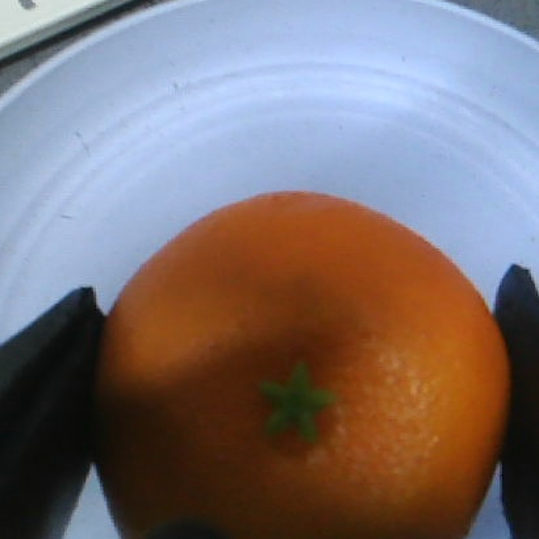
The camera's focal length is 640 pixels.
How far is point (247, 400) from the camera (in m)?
0.088
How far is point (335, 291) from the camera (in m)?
0.094
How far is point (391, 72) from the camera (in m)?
0.208
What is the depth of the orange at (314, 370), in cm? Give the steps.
Real size: about 6.4 cm
Opposite edges: (99, 370), (508, 370)
Size in the image = 508 - 99 = 409 px
Depth = focal length * real size / size in the image = 640 * 6.4 / 409 = 10.0 cm
